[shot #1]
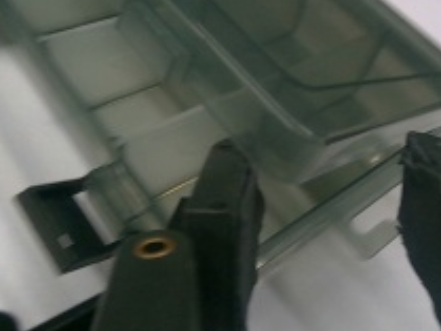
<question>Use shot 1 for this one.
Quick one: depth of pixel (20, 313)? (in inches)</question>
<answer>5.8 inches</answer>
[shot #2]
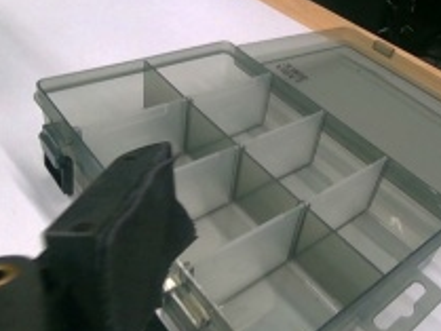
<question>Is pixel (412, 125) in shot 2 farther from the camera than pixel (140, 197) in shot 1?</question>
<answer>yep</answer>
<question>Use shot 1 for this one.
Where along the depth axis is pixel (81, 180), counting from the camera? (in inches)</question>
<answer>4.9 inches</answer>
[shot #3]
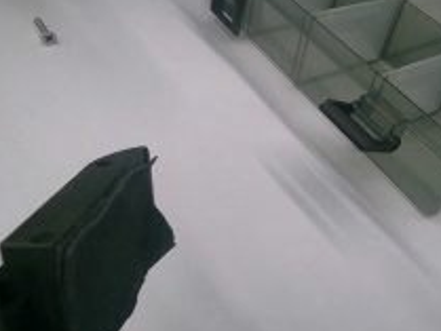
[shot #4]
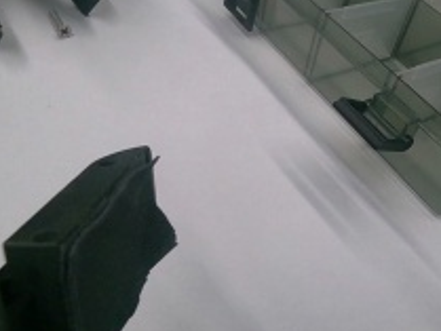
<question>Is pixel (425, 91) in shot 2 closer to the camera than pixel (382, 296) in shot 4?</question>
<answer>nope</answer>
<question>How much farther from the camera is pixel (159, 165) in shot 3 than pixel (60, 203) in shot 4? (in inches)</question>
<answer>4.6 inches</answer>
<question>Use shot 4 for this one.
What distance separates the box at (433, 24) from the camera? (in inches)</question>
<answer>8.6 inches</answer>
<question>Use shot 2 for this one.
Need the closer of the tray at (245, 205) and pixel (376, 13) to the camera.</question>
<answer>the tray at (245, 205)</answer>
